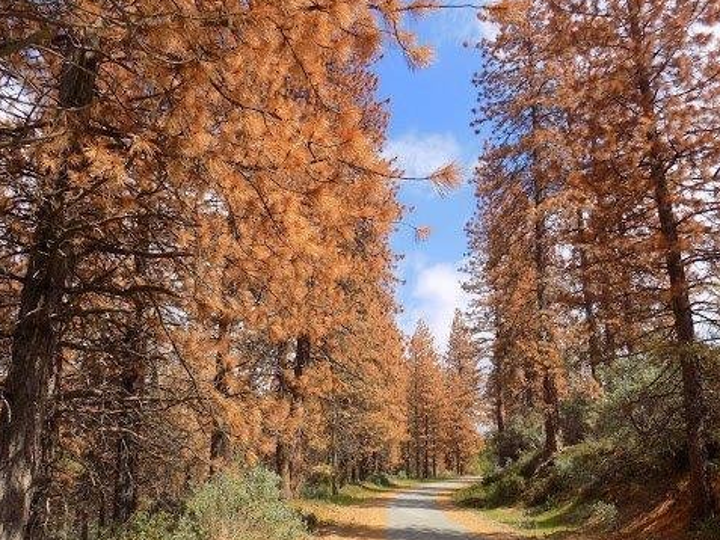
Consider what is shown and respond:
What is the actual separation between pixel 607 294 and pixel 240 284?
9.17 metres

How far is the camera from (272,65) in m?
4.86

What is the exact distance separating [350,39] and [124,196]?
2.16m

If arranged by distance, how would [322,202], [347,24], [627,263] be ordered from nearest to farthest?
[347,24], [322,202], [627,263]

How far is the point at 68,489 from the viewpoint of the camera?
447 inches

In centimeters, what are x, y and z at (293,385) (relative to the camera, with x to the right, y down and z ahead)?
(-166, 286, 1553)

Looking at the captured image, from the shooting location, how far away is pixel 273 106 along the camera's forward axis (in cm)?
518

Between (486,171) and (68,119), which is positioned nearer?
(68,119)

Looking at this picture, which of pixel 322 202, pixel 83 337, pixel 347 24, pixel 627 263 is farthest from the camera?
pixel 627 263

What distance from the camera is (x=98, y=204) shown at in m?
5.13

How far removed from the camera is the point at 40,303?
5.55 meters

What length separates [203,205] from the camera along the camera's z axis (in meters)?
5.64

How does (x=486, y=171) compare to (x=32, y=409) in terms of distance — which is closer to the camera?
(x=32, y=409)

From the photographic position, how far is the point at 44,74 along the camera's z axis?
20.7 feet

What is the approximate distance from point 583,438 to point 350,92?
14.4 meters

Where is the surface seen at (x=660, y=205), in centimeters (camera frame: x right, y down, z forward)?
(570, -120, 1275)

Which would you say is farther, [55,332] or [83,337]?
[83,337]

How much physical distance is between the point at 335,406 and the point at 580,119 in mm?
10384

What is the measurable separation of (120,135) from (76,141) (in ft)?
1.38

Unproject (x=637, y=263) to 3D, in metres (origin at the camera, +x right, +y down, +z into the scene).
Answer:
(5.33, -0.11, 12.80)

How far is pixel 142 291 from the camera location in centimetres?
591

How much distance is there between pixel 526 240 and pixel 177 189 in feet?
61.2

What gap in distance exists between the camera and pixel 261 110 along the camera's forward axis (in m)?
4.86
